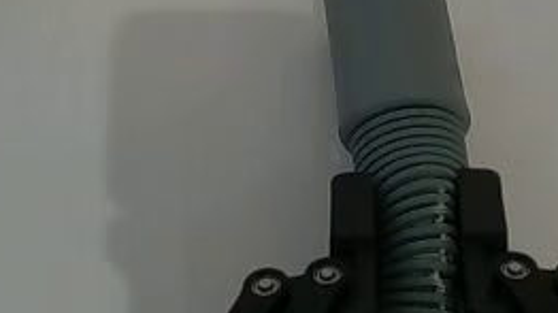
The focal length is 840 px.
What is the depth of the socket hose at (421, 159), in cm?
17.7
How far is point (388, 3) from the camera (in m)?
0.187
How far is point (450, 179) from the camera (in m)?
0.170
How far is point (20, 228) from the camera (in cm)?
18.5
